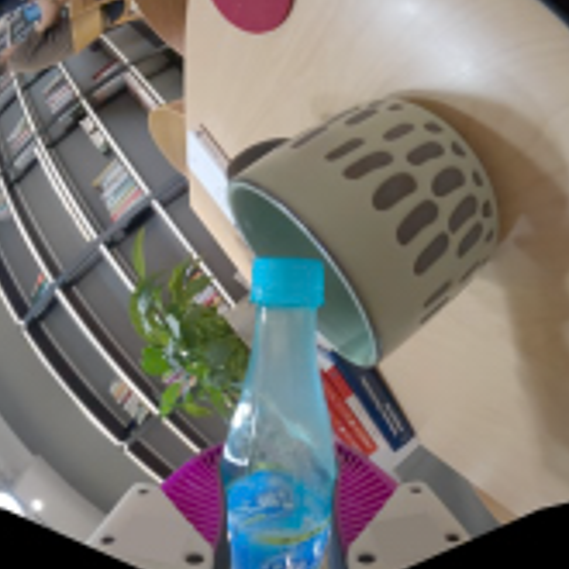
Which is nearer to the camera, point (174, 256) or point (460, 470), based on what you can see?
point (460, 470)

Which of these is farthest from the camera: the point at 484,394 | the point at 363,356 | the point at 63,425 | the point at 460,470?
the point at 63,425

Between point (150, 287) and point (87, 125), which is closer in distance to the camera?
point (150, 287)

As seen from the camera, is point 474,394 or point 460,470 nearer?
point 474,394

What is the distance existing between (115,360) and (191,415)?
720mm

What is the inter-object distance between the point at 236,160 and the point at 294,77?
7.3cm

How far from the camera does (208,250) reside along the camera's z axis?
2.025m

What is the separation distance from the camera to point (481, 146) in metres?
0.099

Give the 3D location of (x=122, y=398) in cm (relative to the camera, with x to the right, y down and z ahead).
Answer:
(-109.9, 74.0, 171.7)

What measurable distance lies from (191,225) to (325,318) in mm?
1992

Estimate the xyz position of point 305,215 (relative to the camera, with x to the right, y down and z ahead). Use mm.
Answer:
(6, -20, 84)

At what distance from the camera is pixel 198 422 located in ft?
6.599

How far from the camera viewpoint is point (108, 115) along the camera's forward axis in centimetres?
176.0

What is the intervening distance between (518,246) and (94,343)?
1.945m

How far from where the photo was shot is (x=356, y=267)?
83mm

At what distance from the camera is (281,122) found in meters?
0.222

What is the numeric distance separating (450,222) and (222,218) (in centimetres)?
65.3

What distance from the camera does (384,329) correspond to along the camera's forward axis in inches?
3.59

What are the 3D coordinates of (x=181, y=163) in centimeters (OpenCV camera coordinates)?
(-31.3, -38.3, 84.4)

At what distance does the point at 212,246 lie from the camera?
2.030 m

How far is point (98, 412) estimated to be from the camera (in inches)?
64.82

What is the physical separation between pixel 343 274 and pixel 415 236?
0.095ft

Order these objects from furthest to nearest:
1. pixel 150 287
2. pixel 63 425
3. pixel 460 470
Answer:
1. pixel 63 425
2. pixel 150 287
3. pixel 460 470
